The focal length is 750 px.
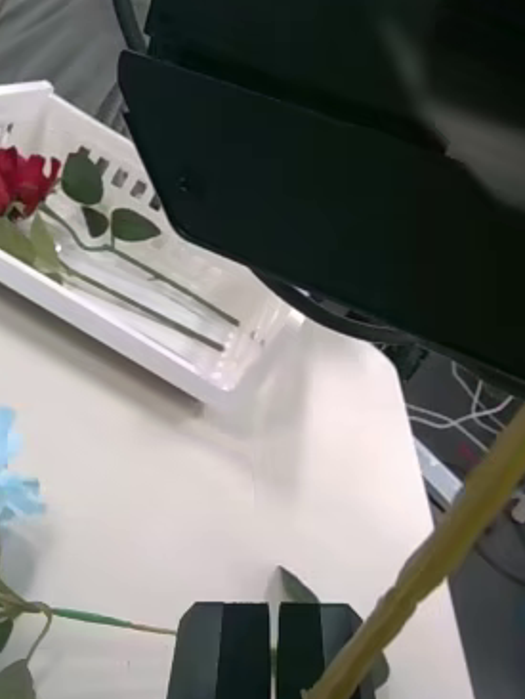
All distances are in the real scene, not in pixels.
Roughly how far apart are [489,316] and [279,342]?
565 millimetres

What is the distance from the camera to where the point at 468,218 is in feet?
0.242

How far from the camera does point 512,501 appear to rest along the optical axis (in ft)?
9.057

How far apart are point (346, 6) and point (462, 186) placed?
0.023m

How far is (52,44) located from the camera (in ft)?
3.430

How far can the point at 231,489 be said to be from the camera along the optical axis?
606 millimetres

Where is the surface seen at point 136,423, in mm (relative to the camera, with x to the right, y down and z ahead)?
(-99, 56, 606)

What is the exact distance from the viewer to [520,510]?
2.704 meters

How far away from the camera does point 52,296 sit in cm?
62.8

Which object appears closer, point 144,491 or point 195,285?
point 144,491

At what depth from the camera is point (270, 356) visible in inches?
25.18

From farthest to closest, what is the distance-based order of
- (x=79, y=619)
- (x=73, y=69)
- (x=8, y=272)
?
(x=73, y=69) → (x=8, y=272) → (x=79, y=619)

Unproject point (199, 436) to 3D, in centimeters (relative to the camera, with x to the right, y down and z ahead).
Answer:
(-5.2, 7.0, 64.0)

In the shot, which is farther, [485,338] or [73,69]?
[73,69]

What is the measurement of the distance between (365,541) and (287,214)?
23.49 inches

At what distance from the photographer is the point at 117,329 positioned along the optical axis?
63.3 cm

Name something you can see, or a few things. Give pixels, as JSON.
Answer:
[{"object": "stem", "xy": [453, 539]}]

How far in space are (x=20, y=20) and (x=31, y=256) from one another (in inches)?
23.80
